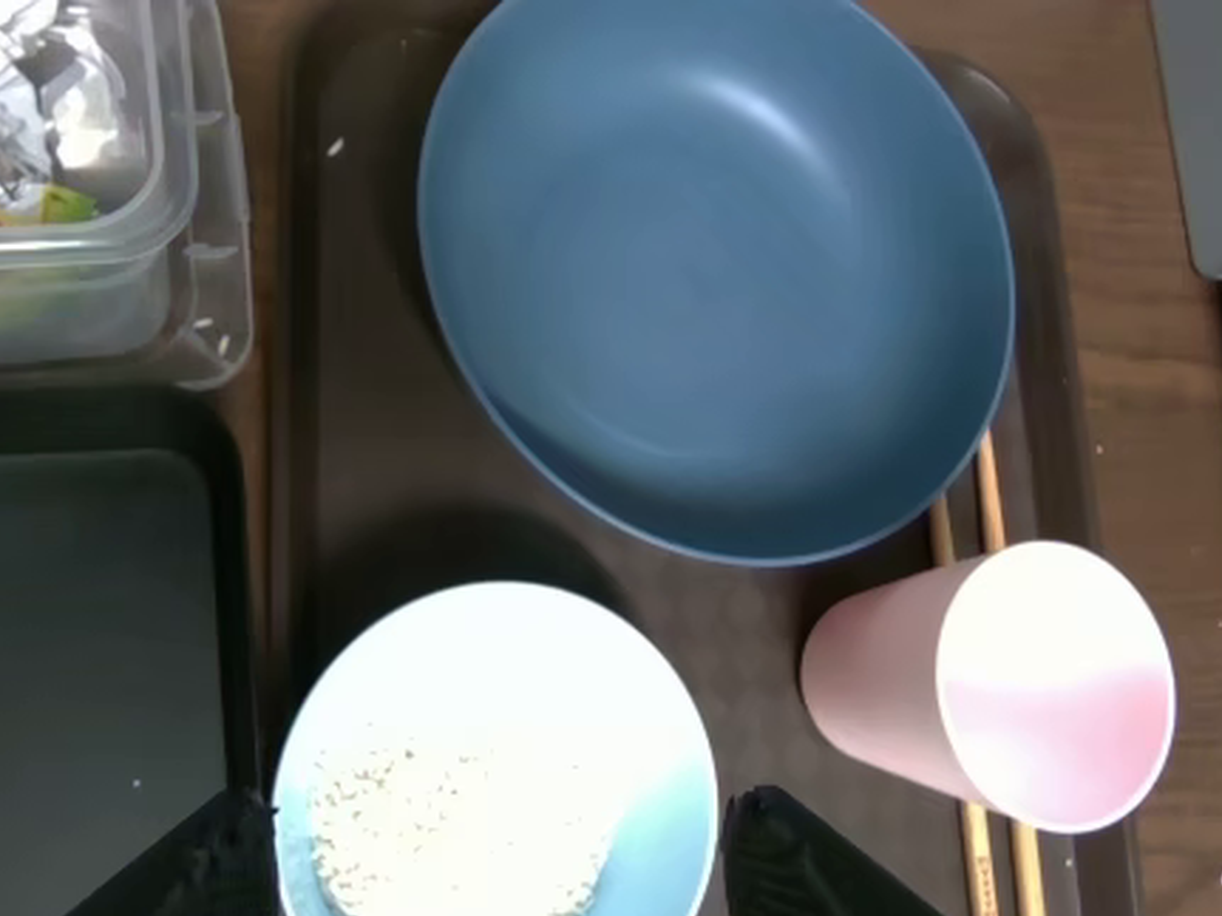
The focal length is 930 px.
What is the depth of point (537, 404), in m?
0.306
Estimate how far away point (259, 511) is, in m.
0.281
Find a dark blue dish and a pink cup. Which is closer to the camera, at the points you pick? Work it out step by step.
Dark blue dish: pixel (710, 222), depth ≈ 33.4 cm
Pink cup: pixel (988, 676), depth ≈ 28.7 cm
Depths: 28.7 < 33.4
Closer: pink cup
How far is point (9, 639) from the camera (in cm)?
25.9
